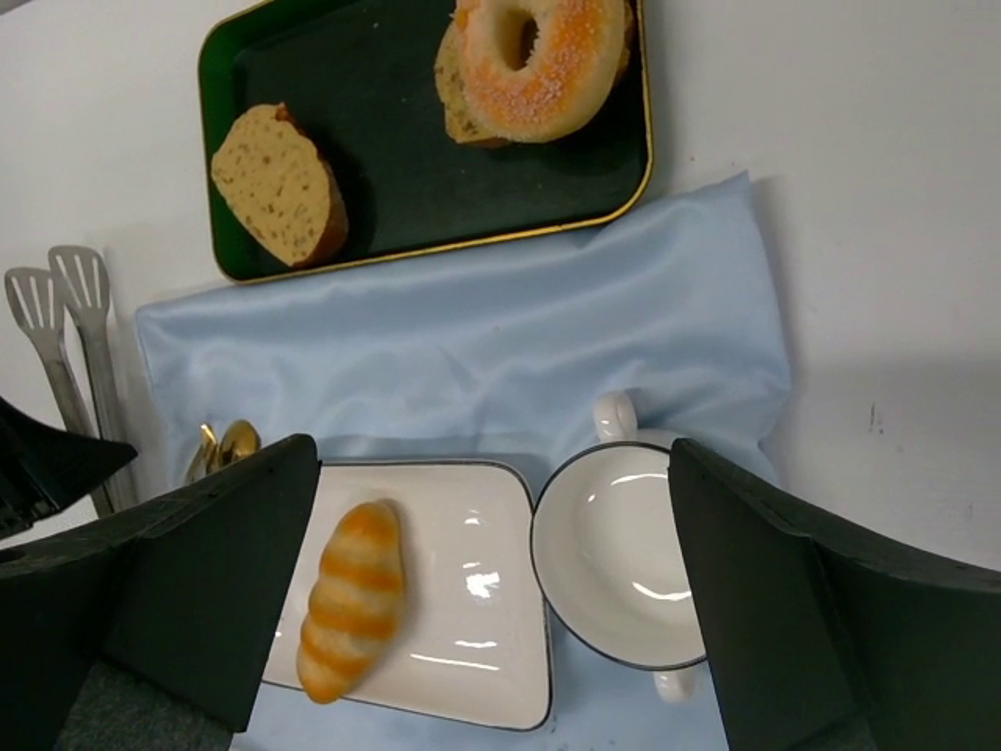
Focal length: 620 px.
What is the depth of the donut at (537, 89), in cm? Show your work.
True size ≈ 7.4 cm
Edges: (460, 71), (615, 71)
Size in the image = 615 - 460 = 155 px
Depth = focal length × true size / size in the image = 620 × 7.4 / 155 = 29.6 cm
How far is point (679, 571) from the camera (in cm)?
31.0
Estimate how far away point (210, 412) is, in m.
0.469
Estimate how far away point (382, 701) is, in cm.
38.5
